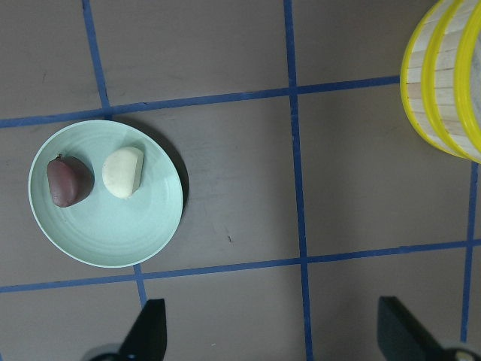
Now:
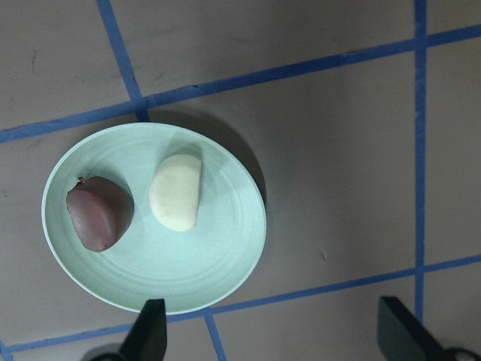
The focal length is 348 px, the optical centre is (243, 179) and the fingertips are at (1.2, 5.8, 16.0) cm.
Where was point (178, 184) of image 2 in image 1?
[122, 162]
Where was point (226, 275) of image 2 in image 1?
[154, 243]
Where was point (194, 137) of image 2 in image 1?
[139, 135]
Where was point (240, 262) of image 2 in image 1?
[164, 233]
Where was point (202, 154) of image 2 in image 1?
[145, 149]
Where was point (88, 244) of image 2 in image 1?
[56, 199]
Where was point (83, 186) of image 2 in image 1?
[60, 159]
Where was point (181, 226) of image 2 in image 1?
[121, 193]
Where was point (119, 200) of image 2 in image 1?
[83, 172]
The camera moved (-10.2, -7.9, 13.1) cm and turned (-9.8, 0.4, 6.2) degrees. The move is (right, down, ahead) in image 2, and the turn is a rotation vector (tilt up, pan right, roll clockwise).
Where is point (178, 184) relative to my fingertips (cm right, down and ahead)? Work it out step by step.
Same point in image 1: (122, 162)
Lens distortion: small
With the camera's turn undone = (122, 162) rotated by (9.8, -0.4, -6.2) degrees = (112, 115)
Parallax in y = 115 - 184 = -69 px
Pixels from centre = 115 - 179 = -64 px
Depth = (focal length * move down - pixels from centre * move ahead) / parallax = (348 * (-7.9) - (-64) * 13.1) / (-69) = (-2749.2 - (-838.4)) / (-69) = -1910.8 / (-69) = 27.7 cm
Right of the camera = (x - centre x) * depth / focal length = (178 - 243) * 27.7 / 348 = -5.2 cm
Down from the camera = (y - centre y) * depth / focal length = (184 - 179) * 27.7 / 348 = 0.4 cm
From the fingertips = (right, down, depth) - fingertips = (-5.2, 0.4, 27.7) - (1.2, 5.8, 16.0) = (-6.4, -5.4, 11.7) cm
Between the fingers? no
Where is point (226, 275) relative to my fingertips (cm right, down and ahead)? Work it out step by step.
Same point in image 1: (154, 243)
Lens distortion: small
With the camera's turn undone = (154, 243) rotated by (9.8, -0.4, -6.2) degrees = (157, 192)
Parallax in y = 192 - 275 = -83 px
Pixels from centre = 192 - 179 = 13 px
Depth = (focal length * move down - pixels from centre * move ahead) / parallax = (348 * (-7.9) - 13 * 13.1) / (-83) = (-2749.2 - 170.3) / (-83) = -2919.5 / (-83) = 35.2 cm
Right of the camera = (x - centre x) * depth / focal length = (226 - 243) * 35.2 / 348 = -1.7 cm
Down from the camera = (y - centre y) * depth / focal length = (275 - 179) * 35.2 / 348 = 9.7 cm
From the fingertips = (right, down, depth) - fingertips = (-1.7, 9.7, 35.2) - (1.2, 5.8, 16.0) = (-2.9, 3.9, 19.2) cm
Between the fingers? no
